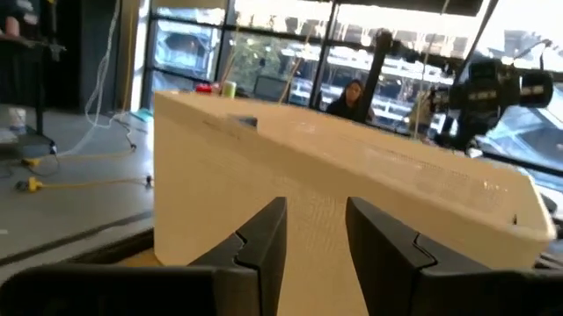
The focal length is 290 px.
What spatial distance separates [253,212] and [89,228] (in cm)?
190.9

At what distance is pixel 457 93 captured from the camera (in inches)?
22.26

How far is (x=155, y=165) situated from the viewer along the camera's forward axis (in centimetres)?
32.0

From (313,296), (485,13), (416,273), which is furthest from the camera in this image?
(485,13)

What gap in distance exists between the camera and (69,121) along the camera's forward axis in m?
3.48

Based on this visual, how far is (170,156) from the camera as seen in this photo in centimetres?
29.6

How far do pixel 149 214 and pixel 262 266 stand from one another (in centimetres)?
218.9

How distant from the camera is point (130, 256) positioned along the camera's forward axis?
0.37 metres

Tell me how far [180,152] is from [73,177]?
2.50 meters

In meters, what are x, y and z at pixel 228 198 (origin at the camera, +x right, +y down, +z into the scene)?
(-0.048, 0.033, 0.247)

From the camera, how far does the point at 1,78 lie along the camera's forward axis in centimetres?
282.3

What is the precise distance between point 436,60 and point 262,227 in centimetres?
141.2

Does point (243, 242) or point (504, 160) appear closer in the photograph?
point (243, 242)

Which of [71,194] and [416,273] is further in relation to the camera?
[71,194]

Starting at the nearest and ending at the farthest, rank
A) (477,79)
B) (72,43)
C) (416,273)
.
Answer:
1. (416,273)
2. (477,79)
3. (72,43)

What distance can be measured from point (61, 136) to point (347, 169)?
3.69m

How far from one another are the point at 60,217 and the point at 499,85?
7.244ft

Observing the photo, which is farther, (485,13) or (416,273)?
(485,13)

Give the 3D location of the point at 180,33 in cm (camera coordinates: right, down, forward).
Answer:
(-157.9, -194.1, 432.6)

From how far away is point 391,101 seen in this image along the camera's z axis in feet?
10.19

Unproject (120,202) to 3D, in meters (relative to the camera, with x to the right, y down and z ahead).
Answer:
(-1.193, 0.307, 2.068)

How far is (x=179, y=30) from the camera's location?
4326 mm

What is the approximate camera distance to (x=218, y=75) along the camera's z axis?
4.12 metres
